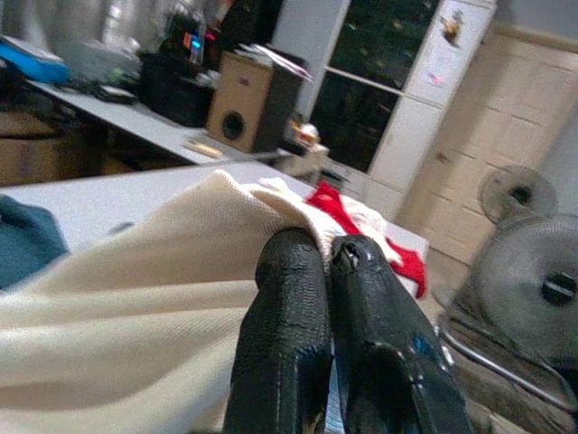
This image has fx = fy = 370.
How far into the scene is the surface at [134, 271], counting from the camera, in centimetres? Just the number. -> 12.3
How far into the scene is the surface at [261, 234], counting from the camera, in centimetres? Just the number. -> 10.2
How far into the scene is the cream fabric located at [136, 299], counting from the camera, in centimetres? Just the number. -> 12.1
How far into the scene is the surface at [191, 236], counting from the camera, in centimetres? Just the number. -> 11.1
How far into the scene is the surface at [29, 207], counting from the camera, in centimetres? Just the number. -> 41.6
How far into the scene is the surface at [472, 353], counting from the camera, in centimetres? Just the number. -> 121.3
